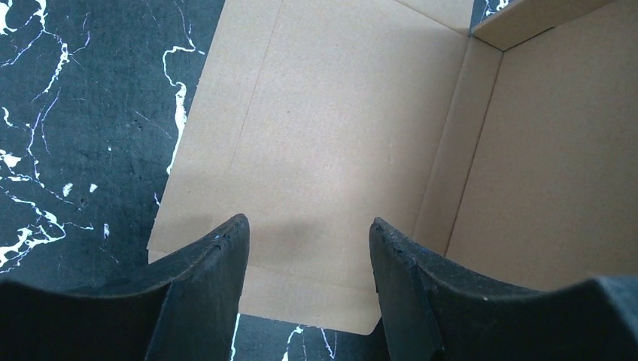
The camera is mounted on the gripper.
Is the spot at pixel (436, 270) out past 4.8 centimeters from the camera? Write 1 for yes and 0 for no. 1
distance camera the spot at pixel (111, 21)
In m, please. About 0.170 meters from the camera.
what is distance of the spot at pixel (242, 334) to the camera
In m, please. Around 0.197 meters.
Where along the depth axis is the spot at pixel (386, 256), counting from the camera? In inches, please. Maybe 4.5 inches.
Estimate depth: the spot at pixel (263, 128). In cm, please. Around 19.5 centimeters.
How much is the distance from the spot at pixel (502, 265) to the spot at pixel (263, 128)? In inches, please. approx 6.3 inches
